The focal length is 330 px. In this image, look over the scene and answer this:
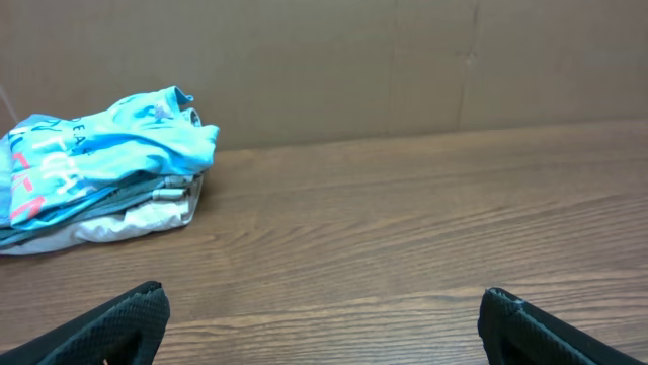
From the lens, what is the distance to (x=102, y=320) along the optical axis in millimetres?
69

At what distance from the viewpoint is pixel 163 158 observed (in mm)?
374

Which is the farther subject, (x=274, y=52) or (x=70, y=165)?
(x=274, y=52)

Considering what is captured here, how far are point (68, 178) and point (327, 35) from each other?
41.8 centimetres

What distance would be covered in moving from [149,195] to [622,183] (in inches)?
24.93

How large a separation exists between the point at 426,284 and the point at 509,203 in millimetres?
197

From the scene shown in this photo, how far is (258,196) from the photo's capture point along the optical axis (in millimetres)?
471

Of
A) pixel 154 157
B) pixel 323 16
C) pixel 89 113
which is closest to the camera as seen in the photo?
pixel 154 157

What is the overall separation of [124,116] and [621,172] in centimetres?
71.4

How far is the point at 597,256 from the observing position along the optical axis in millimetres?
341

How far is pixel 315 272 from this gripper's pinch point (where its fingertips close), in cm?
24.9

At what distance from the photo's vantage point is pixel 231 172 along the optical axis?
53.7 cm

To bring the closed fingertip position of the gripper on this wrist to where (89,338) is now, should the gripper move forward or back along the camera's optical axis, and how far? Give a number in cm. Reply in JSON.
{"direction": "back", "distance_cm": 3.0}

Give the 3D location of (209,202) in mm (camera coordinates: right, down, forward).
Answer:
(-164, 26, 463)

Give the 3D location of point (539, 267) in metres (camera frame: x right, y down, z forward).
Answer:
(0.217, 0.085, 0.332)

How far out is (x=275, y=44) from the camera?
1.785 feet

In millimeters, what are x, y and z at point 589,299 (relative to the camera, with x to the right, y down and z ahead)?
(240, 105, 295)

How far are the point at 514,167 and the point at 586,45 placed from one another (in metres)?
0.310

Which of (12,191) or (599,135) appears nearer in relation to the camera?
(12,191)

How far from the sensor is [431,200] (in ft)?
1.456

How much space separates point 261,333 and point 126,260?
0.193 m

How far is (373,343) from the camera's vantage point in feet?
0.875

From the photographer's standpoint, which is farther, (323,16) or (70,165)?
(323,16)

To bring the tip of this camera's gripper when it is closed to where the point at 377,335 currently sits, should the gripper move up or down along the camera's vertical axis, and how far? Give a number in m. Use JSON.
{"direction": "down", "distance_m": 0.092}

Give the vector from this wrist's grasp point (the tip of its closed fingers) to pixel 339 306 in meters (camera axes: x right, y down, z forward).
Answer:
(0.014, 0.078, 0.205)

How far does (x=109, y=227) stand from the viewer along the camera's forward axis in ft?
1.223

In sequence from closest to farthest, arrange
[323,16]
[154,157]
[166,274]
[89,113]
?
[166,274]
[154,157]
[323,16]
[89,113]
